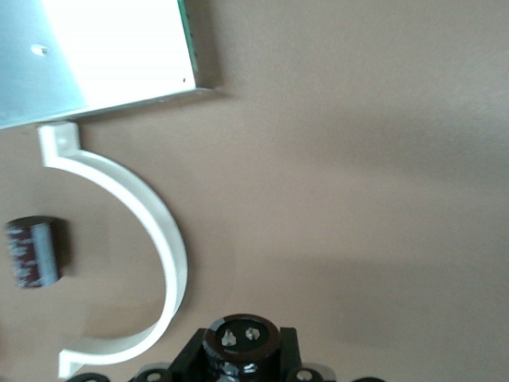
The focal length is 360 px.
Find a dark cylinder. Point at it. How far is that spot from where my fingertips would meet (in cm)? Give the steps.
Where the fingertips would meet: pixel (243, 360), depth ≈ 16.4 cm
Dark cylinder: pixel (32, 234), depth ≈ 24.2 cm
Forward = object depth - fingertip depth = 24.2 - 16.4 = 7.8 cm
Right of the fingertips ≈ -14.9 cm
Down from the fingertips ≈ -5.6 cm
Distance = sqrt(forward^2 + right^2 + down^2) = sqrt(7.8^2 + (-14.9)^2 + (-5.6)^2) = 17.7 cm
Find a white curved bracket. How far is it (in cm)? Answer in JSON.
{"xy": [63, 154], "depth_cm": 22.6}
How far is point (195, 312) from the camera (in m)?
0.277
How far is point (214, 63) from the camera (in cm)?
21.4
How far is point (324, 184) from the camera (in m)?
0.232
